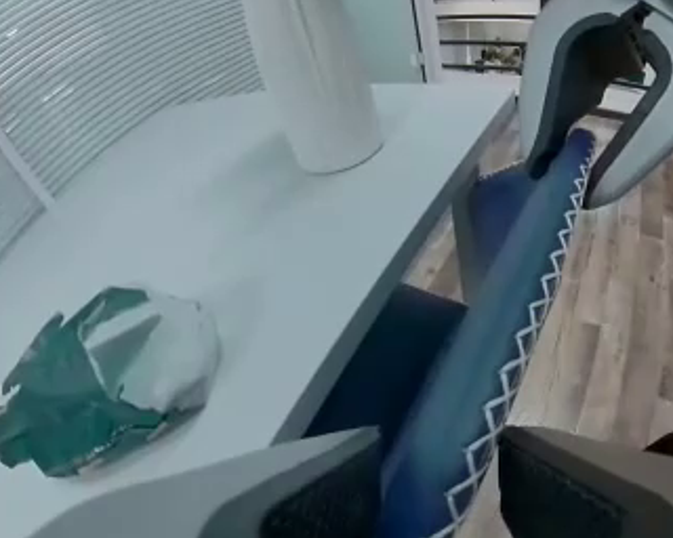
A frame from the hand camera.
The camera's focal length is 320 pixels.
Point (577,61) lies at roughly 0.114 metres from the camera.
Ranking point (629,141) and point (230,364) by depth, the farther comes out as point (230,364).
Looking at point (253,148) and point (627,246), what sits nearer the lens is point (253,148).
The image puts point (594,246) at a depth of 0.908 metres.
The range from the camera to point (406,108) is 0.359 metres.
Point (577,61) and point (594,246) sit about 1.144 metres from each other.
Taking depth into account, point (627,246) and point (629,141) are 1.198 metres apart.
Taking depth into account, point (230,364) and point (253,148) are 0.312 metres apart.
